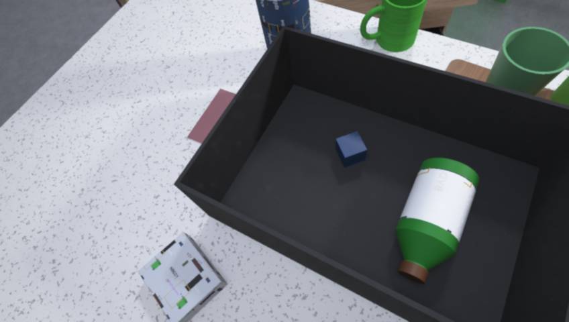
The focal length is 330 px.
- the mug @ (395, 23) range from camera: 51.5cm.
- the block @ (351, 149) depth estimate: 45.3cm.
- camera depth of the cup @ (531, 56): 43.4cm.
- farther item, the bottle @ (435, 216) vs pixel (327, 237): Pixel (327, 237).
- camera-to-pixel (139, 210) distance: 49.5cm.
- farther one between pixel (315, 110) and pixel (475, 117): Pixel (315, 110).
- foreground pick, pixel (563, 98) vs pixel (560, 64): Pixel (560, 64).
